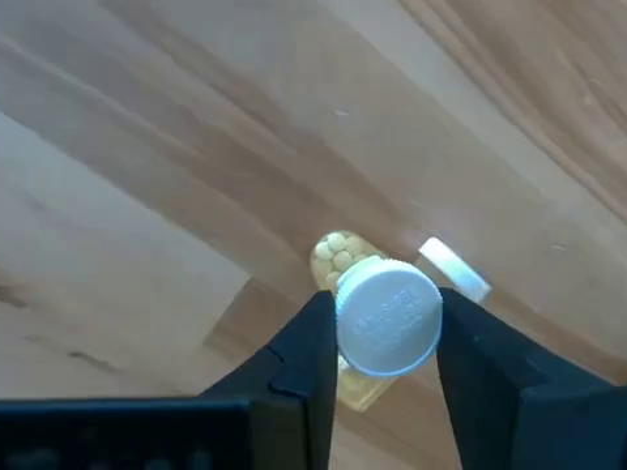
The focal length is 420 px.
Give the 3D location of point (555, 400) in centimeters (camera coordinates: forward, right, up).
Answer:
(5.2, 3.2, -2.2)

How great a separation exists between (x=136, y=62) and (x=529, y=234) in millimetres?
150

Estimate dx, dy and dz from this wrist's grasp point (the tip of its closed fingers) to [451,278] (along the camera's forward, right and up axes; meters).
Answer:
(0.049, 0.033, 0.002)

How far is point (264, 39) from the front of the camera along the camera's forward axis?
13.6cm

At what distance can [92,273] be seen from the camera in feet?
0.481

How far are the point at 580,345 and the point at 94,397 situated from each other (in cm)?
19.3

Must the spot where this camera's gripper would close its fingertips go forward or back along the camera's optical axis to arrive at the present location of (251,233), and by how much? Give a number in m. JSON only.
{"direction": "forward", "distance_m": 0.040}

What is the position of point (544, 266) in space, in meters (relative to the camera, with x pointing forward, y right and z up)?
(0.161, 0.092, -0.013)

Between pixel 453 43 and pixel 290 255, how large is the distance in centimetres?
9.2

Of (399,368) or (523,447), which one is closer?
(523,447)

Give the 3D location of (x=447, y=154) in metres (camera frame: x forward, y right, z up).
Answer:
(0.148, 0.048, 0.029)

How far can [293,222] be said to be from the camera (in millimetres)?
149

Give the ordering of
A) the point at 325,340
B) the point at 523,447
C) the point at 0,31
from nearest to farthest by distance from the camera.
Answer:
the point at 523,447 < the point at 325,340 < the point at 0,31

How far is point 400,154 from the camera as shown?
5.79 inches

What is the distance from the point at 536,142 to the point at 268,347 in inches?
5.10

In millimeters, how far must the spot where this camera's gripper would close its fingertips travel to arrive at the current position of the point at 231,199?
67

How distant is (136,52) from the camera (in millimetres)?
135

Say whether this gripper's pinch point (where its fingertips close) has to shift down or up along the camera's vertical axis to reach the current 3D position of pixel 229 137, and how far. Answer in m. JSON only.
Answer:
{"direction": "up", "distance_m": 0.051}

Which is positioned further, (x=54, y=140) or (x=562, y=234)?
(x=562, y=234)

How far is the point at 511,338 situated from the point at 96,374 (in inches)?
5.54

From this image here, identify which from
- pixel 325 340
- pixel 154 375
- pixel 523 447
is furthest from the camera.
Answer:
pixel 154 375

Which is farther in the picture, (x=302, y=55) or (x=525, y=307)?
(x=525, y=307)

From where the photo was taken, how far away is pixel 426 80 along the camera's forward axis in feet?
0.469

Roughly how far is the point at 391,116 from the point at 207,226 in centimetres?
7.3

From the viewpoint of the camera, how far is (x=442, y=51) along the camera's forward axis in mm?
141

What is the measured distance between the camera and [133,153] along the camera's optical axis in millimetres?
140

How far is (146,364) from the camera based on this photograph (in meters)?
0.155
